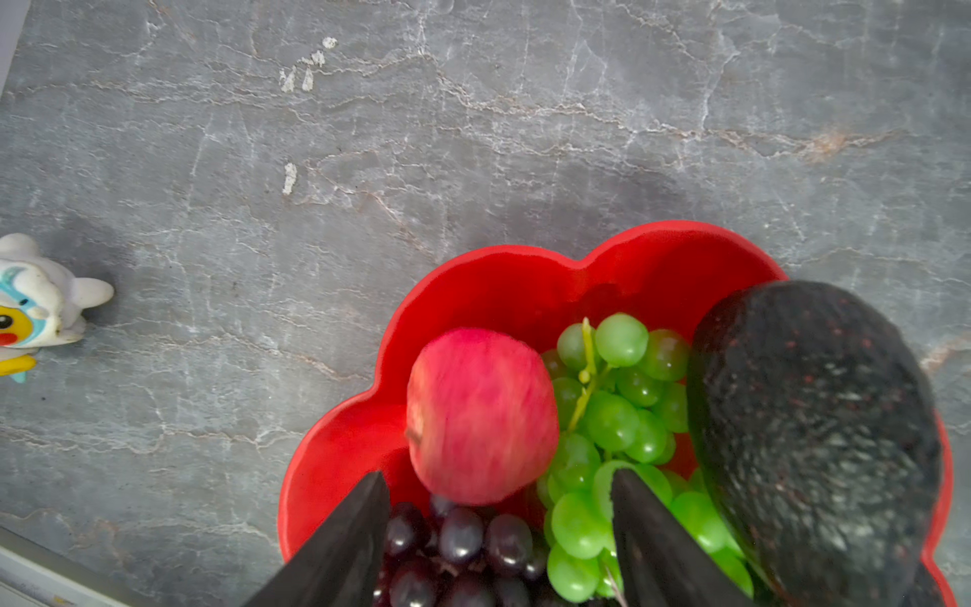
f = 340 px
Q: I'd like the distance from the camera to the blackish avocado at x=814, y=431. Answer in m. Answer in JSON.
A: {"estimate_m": 0.086}
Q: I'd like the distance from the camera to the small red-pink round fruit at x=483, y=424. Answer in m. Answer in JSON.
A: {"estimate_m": 0.099}
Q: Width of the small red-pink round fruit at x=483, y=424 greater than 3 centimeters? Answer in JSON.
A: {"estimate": true}
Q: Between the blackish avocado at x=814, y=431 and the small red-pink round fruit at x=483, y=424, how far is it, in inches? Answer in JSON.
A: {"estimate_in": 3.3}
